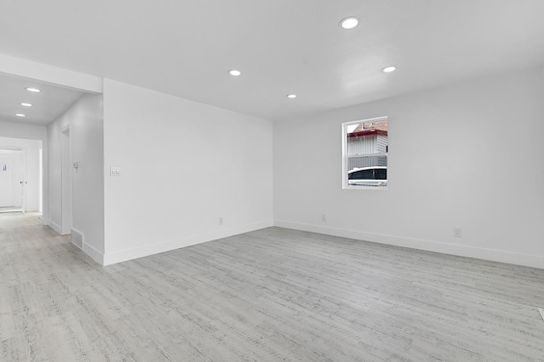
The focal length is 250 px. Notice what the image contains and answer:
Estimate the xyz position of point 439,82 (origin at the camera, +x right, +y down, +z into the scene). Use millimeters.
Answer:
(2372, -1400, 3477)

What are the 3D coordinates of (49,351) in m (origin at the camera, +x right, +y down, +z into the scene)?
(-1.49, 1.15, 1.75)

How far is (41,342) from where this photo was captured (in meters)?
1.86

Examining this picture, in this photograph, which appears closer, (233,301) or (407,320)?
(407,320)

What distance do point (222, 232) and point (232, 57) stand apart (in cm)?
322

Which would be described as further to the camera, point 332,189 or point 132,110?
point 332,189

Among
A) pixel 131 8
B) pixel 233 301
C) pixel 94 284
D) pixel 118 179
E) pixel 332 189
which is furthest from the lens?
pixel 332 189

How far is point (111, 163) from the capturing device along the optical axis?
3.49 meters

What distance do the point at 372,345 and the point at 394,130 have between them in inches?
133

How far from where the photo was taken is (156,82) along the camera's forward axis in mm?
3519

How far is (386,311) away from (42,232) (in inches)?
272

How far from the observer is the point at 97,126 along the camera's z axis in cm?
361

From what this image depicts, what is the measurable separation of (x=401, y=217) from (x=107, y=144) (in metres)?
4.53

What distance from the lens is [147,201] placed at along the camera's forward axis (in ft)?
12.6

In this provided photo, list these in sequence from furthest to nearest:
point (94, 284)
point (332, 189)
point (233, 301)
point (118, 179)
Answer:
point (332, 189), point (118, 179), point (94, 284), point (233, 301)

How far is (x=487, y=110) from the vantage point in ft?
10.9

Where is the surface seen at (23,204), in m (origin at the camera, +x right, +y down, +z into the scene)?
(-8.43, 0.77, 8.77)

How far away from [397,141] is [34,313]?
4.89m

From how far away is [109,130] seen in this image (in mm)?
3466

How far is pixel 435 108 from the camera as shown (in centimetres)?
373

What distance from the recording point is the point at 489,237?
335 centimetres

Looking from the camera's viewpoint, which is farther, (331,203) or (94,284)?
(331,203)

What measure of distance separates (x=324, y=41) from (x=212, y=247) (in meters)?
3.40
